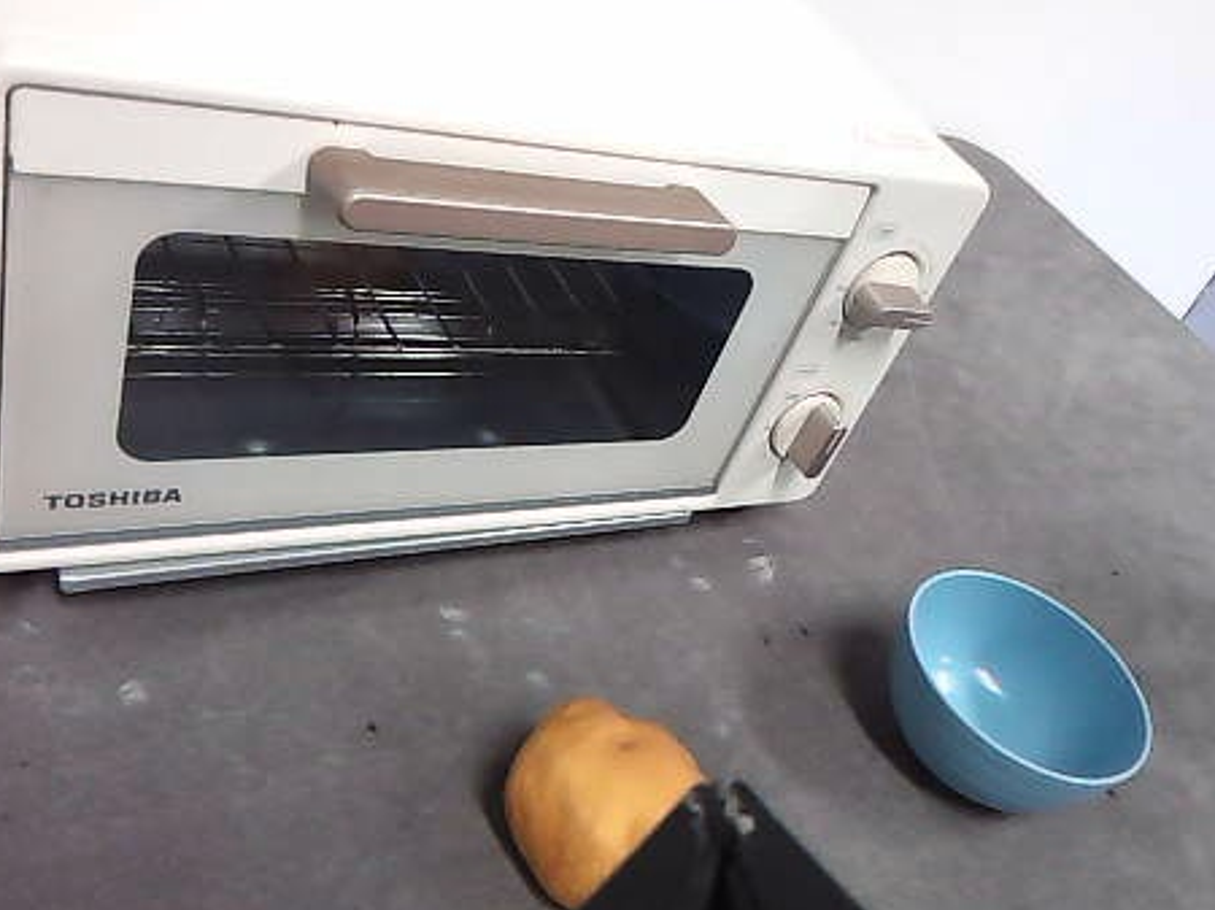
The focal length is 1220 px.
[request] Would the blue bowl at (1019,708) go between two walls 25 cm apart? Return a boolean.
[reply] true
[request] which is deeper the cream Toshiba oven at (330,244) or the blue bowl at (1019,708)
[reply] blue bowl
